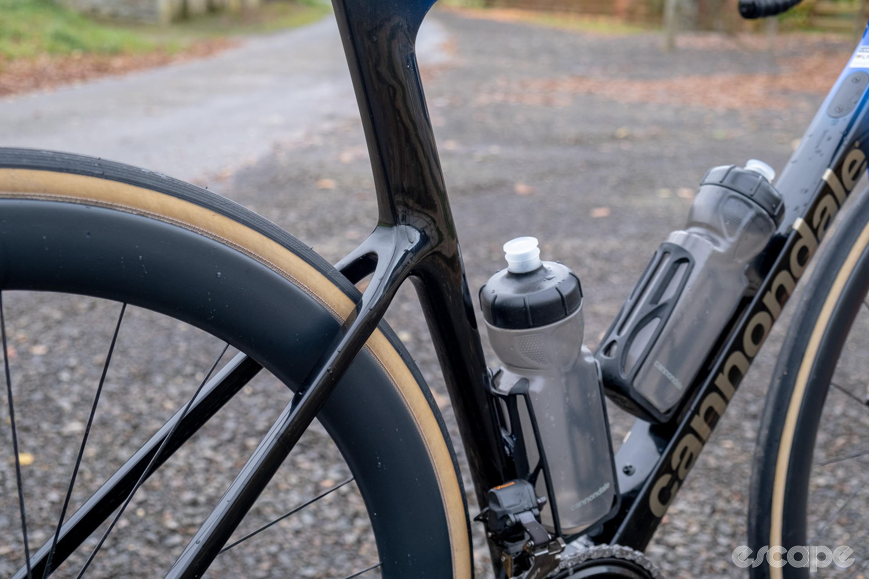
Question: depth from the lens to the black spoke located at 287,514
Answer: approximately 741 mm

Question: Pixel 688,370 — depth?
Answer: approximately 854 mm

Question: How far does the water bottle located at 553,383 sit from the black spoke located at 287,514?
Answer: approximately 221 mm

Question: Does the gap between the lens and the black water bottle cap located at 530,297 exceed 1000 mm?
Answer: no

